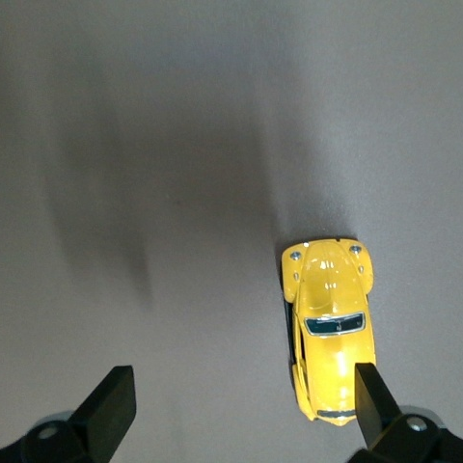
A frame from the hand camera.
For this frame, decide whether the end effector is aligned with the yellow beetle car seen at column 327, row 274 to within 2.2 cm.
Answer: no
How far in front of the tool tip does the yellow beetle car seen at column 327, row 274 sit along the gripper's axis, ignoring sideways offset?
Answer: 0.017 m
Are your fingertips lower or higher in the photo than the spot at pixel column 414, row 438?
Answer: higher
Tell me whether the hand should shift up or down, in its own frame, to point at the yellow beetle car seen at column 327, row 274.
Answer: up
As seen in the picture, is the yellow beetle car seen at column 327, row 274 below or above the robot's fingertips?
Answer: above
